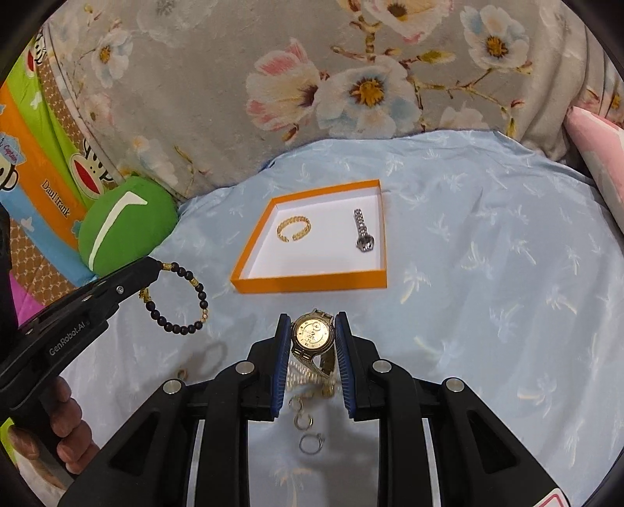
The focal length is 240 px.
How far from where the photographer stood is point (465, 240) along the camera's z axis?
0.273 m

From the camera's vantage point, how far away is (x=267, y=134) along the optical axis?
1.634 feet

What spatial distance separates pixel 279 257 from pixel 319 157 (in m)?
0.252

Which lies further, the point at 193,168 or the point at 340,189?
the point at 193,168

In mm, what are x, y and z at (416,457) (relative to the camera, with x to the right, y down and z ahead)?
(24, 46, 39)

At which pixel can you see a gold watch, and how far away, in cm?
[313,335], 11.9 cm

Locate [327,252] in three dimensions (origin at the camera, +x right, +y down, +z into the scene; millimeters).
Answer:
(20, -13, 345)

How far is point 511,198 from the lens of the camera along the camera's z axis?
30.0 centimetres

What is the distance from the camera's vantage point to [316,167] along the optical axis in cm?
46.6

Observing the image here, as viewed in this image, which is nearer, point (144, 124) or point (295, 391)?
point (295, 391)

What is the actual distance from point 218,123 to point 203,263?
32.8cm

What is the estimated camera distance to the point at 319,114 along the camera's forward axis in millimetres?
448

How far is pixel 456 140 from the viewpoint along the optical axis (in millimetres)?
412

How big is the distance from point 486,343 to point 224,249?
0.428 metres

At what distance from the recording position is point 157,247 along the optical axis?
21.63 inches

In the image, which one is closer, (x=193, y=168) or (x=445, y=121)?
(x=445, y=121)

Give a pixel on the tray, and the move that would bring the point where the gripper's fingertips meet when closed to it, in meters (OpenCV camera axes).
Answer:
(312, 283), offset (-0.002, -0.012, 0.158)

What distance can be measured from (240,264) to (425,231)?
0.895ft

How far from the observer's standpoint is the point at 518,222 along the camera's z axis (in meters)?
0.268
